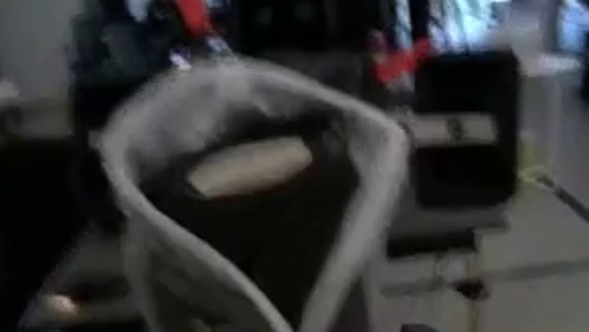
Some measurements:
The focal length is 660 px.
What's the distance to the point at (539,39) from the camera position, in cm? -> 359.6 centimetres
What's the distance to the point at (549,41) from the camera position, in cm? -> 369.9 centimetres
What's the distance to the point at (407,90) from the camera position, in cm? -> 28.4 centimetres
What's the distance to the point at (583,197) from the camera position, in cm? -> 358.7 centimetres
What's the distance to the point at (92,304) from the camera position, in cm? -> 106.1 centimetres
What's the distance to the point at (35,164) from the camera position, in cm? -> 150.7 centimetres
